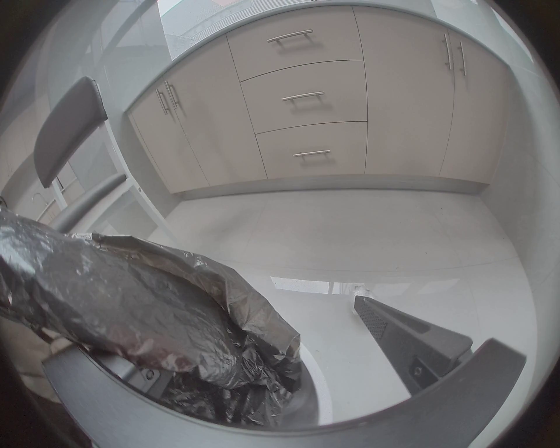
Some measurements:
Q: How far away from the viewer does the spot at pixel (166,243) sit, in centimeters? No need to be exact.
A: Around 72 cm
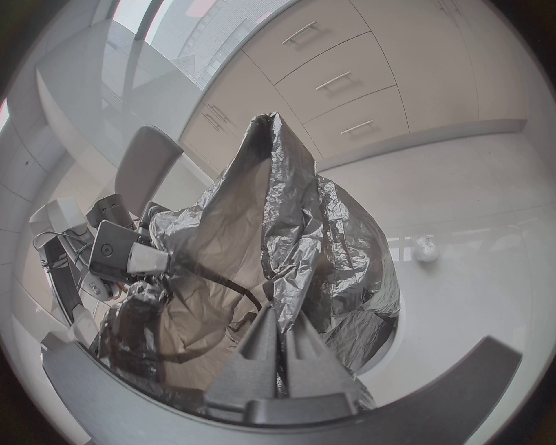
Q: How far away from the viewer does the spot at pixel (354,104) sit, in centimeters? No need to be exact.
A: Around 47 cm
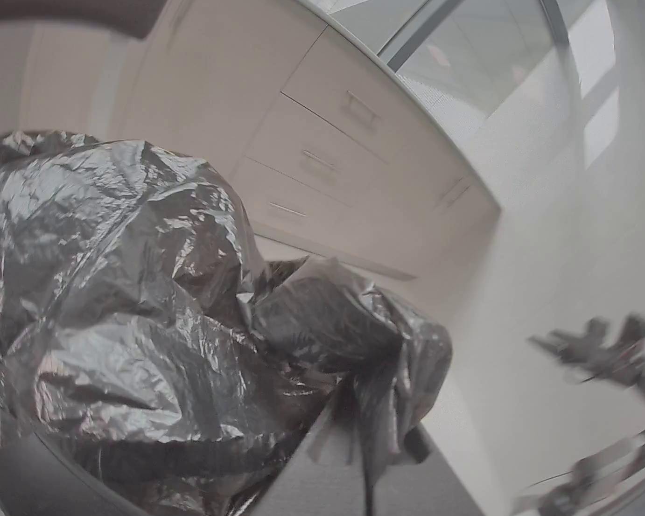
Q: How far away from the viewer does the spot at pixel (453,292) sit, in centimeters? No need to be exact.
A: Around 127 cm
